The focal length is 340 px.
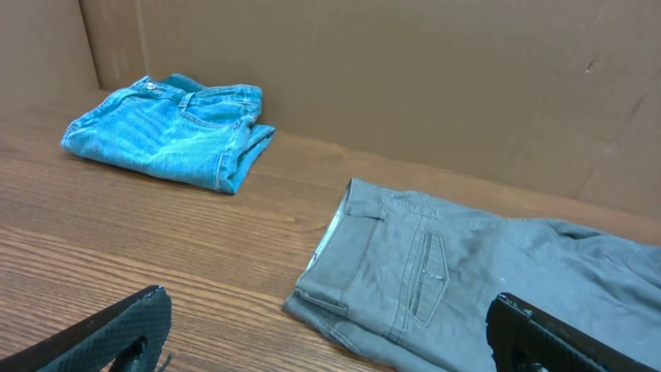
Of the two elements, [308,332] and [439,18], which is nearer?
[308,332]

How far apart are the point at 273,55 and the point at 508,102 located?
1.300 feet

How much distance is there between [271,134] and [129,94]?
22.0 cm

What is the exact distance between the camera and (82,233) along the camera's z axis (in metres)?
0.33

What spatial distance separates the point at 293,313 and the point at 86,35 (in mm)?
671

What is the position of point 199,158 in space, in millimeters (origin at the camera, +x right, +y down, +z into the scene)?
(-168, -36, 425)

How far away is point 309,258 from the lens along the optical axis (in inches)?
13.92

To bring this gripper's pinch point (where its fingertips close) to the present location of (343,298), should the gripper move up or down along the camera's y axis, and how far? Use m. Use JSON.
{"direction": "down", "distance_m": 0.061}

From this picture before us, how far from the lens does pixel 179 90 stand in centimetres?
56.3

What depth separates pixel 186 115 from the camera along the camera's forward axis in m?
0.52

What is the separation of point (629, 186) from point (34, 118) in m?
0.99

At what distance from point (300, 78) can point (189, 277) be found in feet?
1.28

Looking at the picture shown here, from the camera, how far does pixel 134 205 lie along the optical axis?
1.242 feet

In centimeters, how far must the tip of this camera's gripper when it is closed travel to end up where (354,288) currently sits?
21.4

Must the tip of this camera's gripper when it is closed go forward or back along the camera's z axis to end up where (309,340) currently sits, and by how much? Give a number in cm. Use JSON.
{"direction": "forward", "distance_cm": 17.6}

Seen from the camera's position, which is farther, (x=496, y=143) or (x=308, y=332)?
(x=496, y=143)

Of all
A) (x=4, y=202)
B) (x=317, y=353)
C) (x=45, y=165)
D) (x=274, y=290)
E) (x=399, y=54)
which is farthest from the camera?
(x=399, y=54)

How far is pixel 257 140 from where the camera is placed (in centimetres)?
53.2

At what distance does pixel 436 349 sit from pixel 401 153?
401 millimetres

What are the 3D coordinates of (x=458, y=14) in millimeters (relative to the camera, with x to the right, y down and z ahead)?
(185, -253, 490)

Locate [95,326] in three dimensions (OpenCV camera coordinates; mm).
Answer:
(-48, 28, 67)

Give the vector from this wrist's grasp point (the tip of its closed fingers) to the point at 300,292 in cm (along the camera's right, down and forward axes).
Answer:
(-2.7, 5.8, 19.7)

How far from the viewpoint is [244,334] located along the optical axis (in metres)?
0.27

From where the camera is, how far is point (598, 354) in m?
0.06

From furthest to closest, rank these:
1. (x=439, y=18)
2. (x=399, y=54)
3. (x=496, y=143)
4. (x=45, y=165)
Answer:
(x=496, y=143), (x=399, y=54), (x=439, y=18), (x=45, y=165)

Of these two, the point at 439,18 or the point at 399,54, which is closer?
the point at 439,18

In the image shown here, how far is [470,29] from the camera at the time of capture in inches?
19.54
